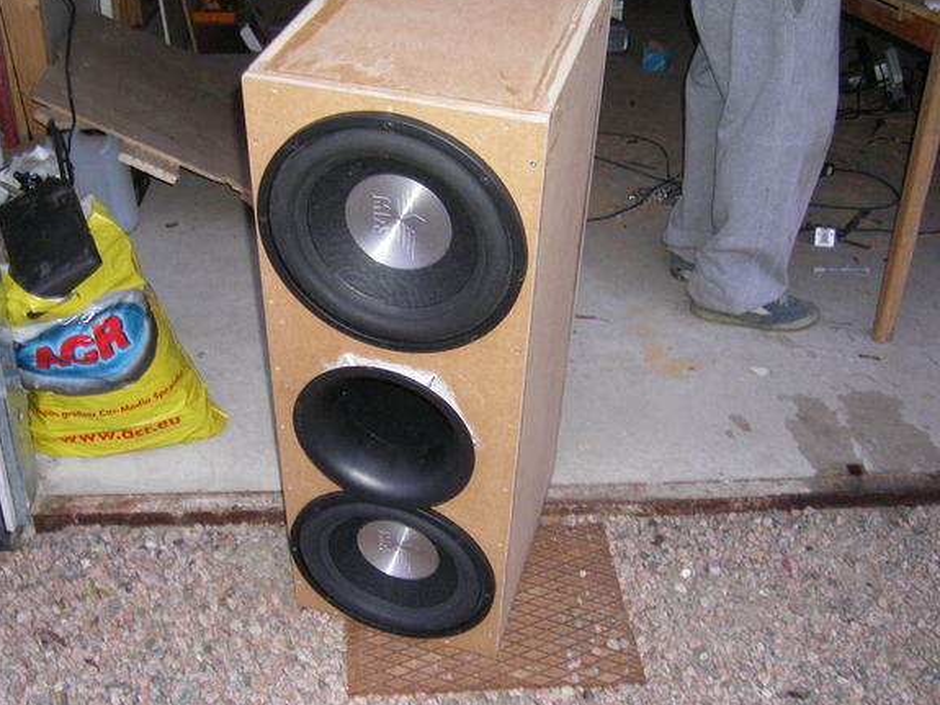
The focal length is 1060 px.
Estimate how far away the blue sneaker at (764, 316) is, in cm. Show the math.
Edges: (698, 317), (818, 308)
True size across the view ≈ 28.9 cm
Size in pixels = sqrt((818 - 698)^2 + (317 - 308)^2) = 120 px
Depth = focal length * true size / size in pixels = 1060 * 28.9 / 120 = 255.3 cm
